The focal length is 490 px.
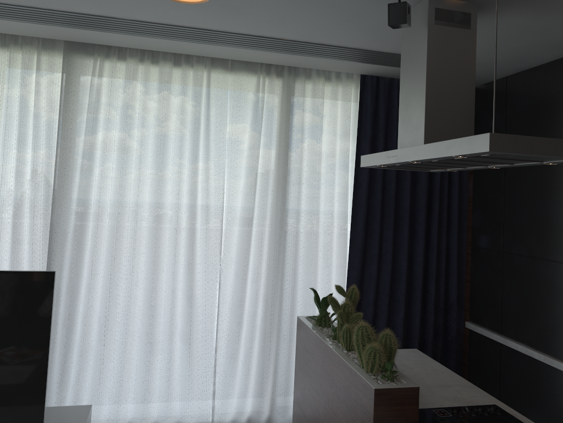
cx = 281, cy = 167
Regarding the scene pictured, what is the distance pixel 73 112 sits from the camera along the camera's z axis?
3.17 m

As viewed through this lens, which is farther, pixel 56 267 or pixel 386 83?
pixel 386 83

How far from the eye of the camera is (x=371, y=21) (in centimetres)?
252

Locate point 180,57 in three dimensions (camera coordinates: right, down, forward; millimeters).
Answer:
(-706, -768, 3380)

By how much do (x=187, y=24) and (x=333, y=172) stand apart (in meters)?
1.50

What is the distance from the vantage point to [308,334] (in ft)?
8.20

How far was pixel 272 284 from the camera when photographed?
3.41 m

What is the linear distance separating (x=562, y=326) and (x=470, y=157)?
1.67 metres

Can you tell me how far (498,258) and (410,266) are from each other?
24.6 inches

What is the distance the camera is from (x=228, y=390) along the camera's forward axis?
3.31 metres

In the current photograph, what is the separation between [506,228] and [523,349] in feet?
2.54

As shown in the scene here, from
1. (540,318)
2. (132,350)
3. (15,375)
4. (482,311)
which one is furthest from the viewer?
(482,311)

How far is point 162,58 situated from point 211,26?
28.8 inches

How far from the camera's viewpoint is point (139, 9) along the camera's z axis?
251 cm

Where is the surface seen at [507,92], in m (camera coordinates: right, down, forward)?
(1.58, -0.53, 3.40)

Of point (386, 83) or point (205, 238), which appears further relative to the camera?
point (386, 83)

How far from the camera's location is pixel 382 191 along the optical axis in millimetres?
3585

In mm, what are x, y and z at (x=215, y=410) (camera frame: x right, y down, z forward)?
(-447, 1645, 3307)

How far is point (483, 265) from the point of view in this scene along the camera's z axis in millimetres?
3540

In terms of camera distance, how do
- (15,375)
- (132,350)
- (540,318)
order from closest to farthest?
(15,375), (540,318), (132,350)

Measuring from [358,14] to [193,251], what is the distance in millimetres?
1861

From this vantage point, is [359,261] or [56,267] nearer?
[56,267]

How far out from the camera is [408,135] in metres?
2.27
